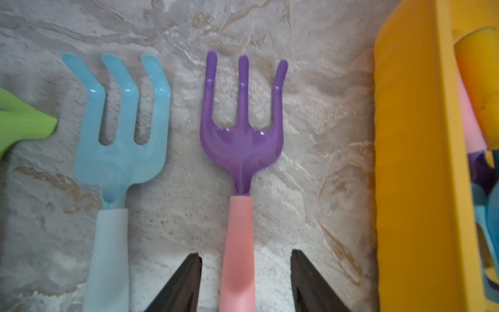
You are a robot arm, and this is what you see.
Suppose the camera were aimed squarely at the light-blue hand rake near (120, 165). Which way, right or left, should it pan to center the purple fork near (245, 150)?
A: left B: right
B
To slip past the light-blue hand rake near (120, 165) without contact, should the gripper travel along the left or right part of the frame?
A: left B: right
B
